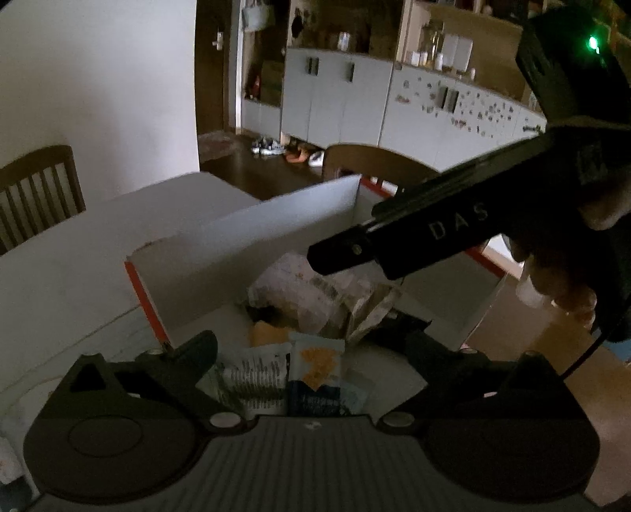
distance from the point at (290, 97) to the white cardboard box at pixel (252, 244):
237 centimeters
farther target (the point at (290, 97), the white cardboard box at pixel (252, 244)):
the point at (290, 97)
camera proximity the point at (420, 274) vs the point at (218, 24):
the point at (420, 274)
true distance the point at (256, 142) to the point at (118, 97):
179 centimeters
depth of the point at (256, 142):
250 centimeters
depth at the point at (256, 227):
29 centimeters
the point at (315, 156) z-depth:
236 centimeters
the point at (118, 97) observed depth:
79 centimeters
